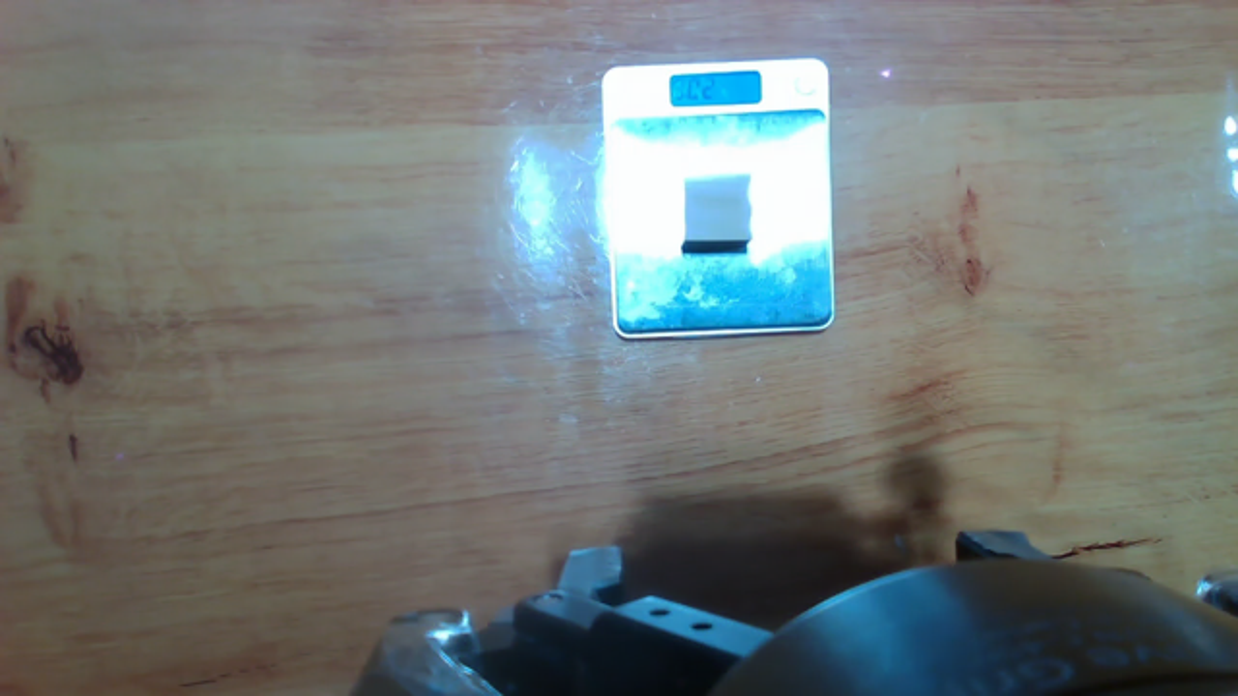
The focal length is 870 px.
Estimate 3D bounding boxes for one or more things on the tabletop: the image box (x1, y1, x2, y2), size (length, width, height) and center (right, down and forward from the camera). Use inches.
white digital scale: [600, 60, 834, 338], [5.0, 4.2, 1.7], [1.8, -2.7, 15.8] in

